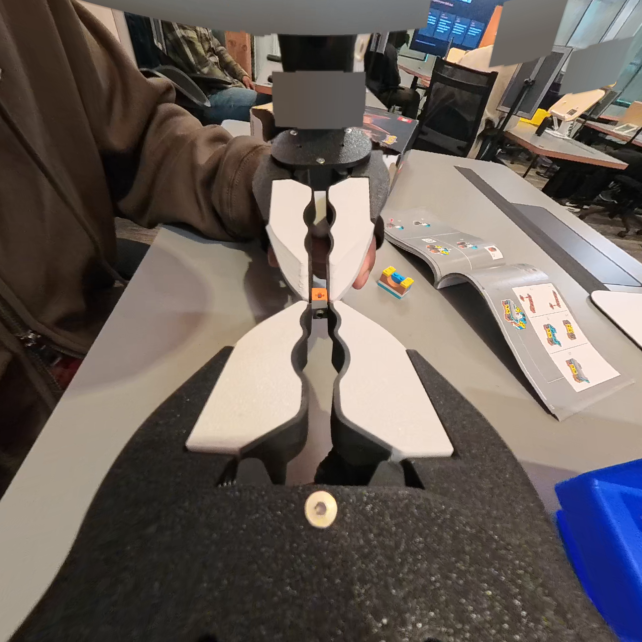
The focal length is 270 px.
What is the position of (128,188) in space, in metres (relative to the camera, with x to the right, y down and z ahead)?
(-0.217, -0.149, 0.303)

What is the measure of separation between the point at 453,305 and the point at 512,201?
0.44 metres

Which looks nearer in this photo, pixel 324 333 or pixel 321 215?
pixel 321 215

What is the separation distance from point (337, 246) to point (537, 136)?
2872 mm

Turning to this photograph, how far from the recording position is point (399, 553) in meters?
0.04

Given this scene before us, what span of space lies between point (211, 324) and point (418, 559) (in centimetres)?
22.6

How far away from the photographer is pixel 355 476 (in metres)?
0.18

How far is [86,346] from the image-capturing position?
0.24m

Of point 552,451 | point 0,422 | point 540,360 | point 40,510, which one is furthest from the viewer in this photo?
point 540,360

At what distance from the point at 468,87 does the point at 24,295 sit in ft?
7.92

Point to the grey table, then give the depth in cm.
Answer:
(180, 295), 25.4 cm

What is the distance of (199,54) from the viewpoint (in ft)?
4.95

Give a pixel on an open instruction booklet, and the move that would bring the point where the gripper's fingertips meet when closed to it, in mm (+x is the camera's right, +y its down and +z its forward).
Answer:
(521, 305), offset (209, -8, 137)

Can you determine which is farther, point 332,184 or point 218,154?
point 218,154

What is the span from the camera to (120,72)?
0.26 meters

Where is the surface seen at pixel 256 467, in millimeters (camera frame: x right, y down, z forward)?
(-14, 32, 59)

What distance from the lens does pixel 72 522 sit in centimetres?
14.0

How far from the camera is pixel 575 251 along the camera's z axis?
0.46 m

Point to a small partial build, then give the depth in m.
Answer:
(395, 281), 0.304 m

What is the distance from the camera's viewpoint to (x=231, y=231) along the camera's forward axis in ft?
1.01

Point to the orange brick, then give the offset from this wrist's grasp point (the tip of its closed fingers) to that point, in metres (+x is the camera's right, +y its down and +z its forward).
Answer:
(318, 294), offset (-0.001, -0.006, 0.001)
